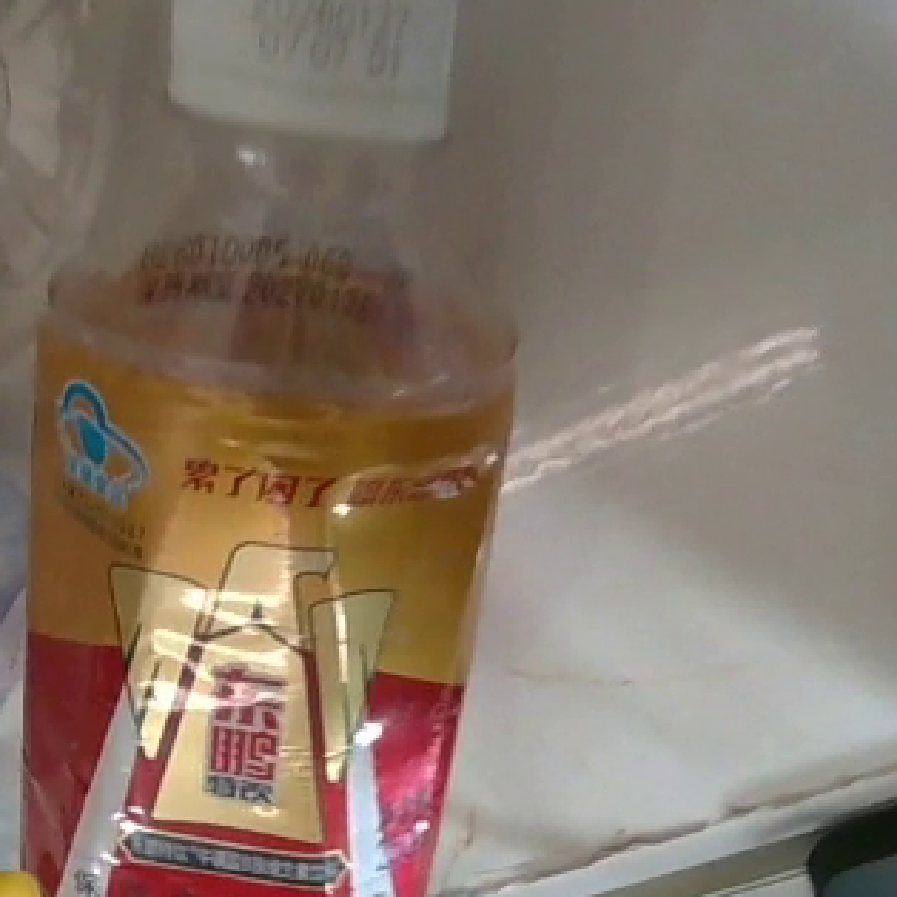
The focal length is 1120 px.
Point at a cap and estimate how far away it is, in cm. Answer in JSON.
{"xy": [286, 41], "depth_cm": 14.2}
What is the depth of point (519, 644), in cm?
19.1
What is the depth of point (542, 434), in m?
0.173
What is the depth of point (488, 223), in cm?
15.8
